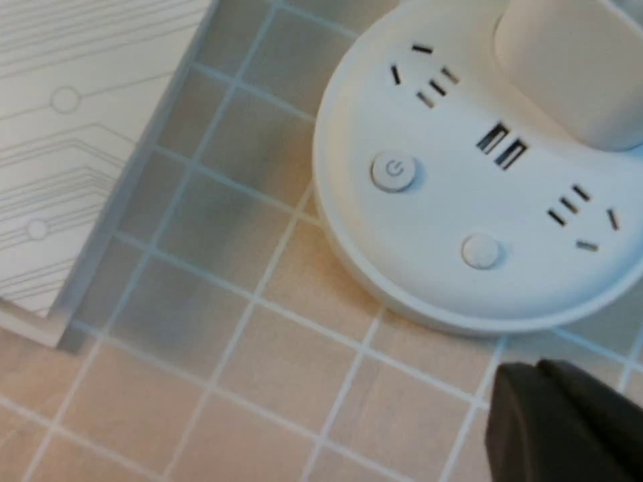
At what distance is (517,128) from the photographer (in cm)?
21.7

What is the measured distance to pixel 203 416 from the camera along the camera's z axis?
0.771ft

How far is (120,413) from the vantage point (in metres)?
0.235

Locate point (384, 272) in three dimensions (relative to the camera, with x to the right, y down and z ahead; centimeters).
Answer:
(2.2, 1.1, 21.4)

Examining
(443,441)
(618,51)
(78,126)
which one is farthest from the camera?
(443,441)

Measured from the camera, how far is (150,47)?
0.213m

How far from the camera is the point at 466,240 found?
213 mm

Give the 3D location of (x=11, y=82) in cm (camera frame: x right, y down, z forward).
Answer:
(-10.7, -5.5, 21.0)

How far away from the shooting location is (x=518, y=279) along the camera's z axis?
0.211m

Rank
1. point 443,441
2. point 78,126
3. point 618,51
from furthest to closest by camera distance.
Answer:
point 443,441
point 78,126
point 618,51

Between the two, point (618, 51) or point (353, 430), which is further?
point (353, 430)

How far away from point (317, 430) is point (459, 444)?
0.055m

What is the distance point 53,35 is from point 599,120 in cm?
18.6

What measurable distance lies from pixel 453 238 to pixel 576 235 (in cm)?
4.2

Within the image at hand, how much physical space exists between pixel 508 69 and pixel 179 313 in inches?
6.01

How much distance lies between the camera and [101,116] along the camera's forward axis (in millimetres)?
210

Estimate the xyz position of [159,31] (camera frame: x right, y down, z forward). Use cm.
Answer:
(-5.6, -7.3, 21.3)

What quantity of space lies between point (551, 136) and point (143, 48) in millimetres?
146

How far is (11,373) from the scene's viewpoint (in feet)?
0.776

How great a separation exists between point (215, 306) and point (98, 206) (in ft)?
0.202

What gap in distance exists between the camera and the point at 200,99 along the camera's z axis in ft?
0.827

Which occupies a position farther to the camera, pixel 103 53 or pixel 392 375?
pixel 392 375

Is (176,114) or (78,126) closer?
(78,126)
